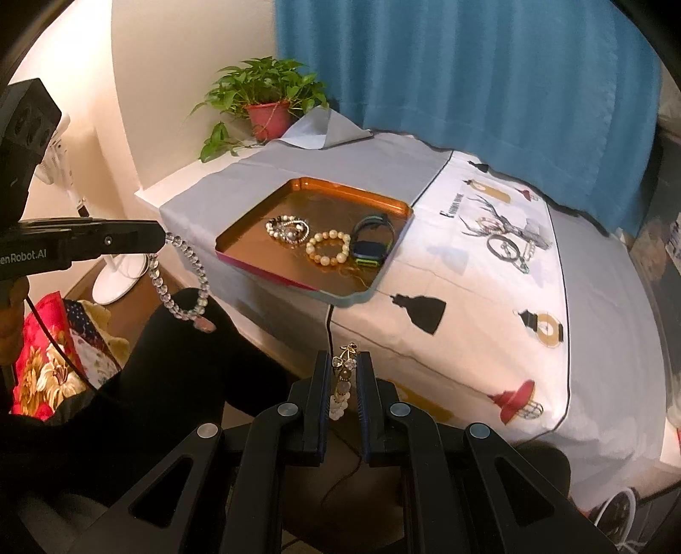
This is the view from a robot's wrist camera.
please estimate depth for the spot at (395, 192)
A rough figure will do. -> 20 in
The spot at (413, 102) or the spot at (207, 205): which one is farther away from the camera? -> The spot at (413, 102)
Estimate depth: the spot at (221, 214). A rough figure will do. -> 18 in
